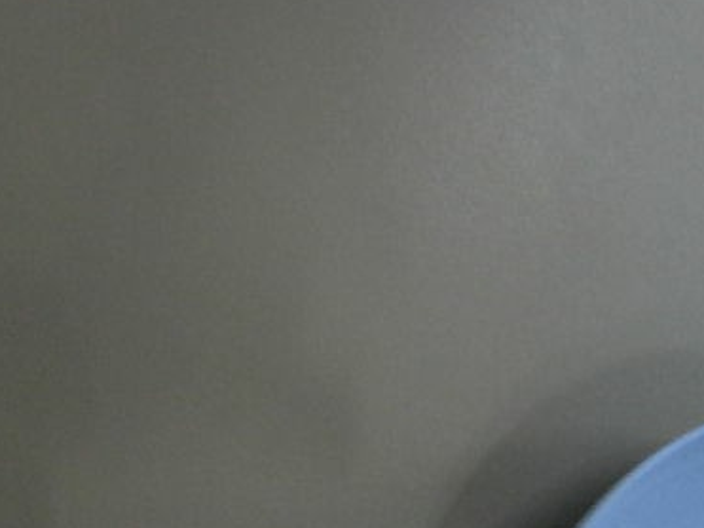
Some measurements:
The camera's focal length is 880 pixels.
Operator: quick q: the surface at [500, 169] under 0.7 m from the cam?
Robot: Yes
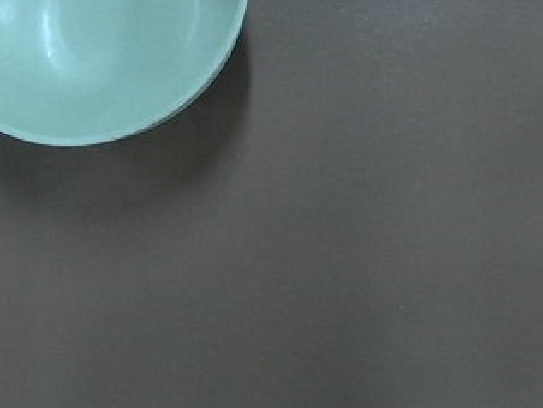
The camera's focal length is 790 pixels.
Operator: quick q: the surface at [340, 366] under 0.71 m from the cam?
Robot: Yes
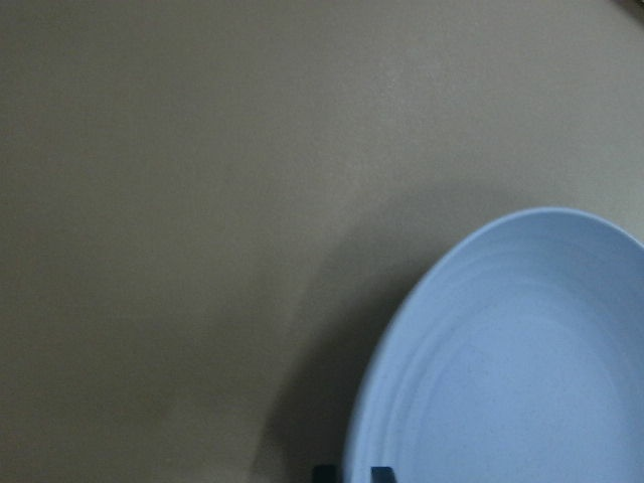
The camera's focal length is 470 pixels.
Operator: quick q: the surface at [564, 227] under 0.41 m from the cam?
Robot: Yes
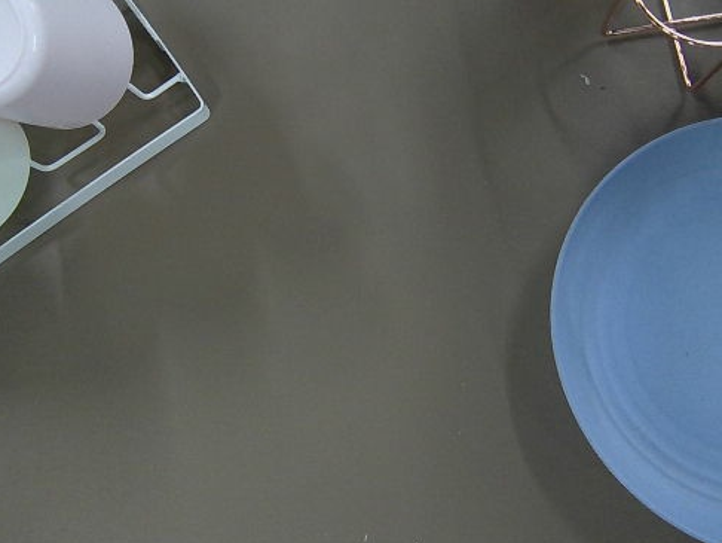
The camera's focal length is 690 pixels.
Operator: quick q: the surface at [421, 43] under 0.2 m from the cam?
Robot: No
